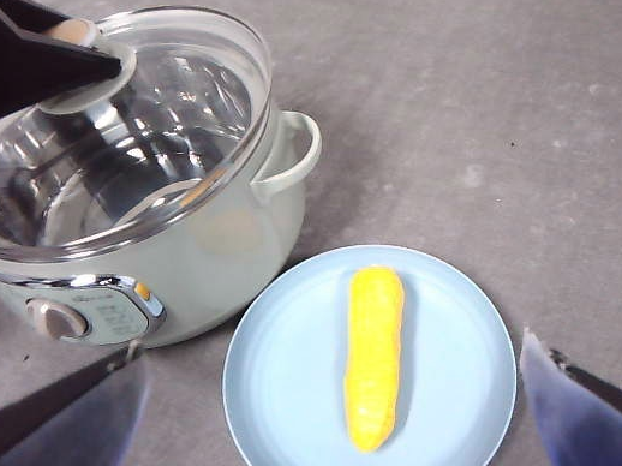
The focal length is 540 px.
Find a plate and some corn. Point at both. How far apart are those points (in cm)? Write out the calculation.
Plate: at (293, 387), depth ≈ 38.8 cm
Corn: at (374, 352), depth ≈ 36.0 cm
Difference in the image plane ≈ 6.4 cm
Depth difference = 38.8 - 36.0 = 2.8 cm
Straight-line distance = √(difference in the image plane² + depth difference²) = √(6.4² + 2.8²) = 7.0 cm
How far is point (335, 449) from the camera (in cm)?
35.9
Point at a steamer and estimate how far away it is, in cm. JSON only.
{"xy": [234, 232], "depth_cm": 36.0}
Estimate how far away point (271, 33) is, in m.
0.67
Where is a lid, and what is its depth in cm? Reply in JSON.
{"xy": [126, 147], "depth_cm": 46.9}
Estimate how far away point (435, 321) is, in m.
0.40
